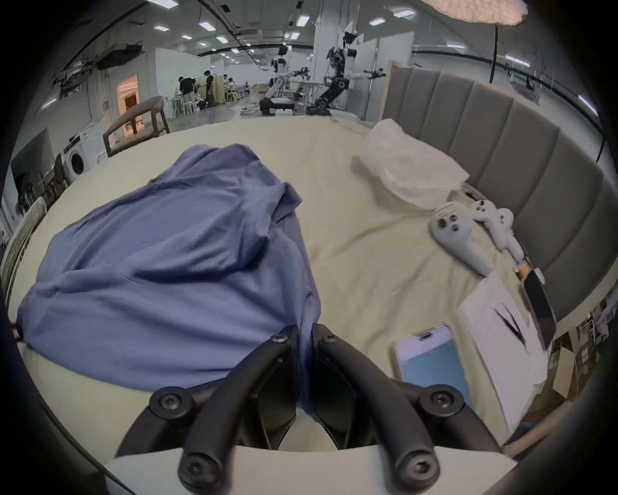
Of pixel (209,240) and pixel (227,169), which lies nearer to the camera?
It looks like pixel (209,240) is nearer.
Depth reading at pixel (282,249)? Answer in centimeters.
The camera is 16.1 cm from pixel (282,249).
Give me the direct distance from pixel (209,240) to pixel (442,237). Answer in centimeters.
It's about 29.9 cm.
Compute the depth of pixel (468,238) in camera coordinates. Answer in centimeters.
19.6 cm.
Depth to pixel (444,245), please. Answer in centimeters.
It's 22.0 cm away.
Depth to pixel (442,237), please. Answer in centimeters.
Its depth is about 22.2 cm.
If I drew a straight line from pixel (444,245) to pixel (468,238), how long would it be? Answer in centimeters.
Estimated: 3.9 cm.
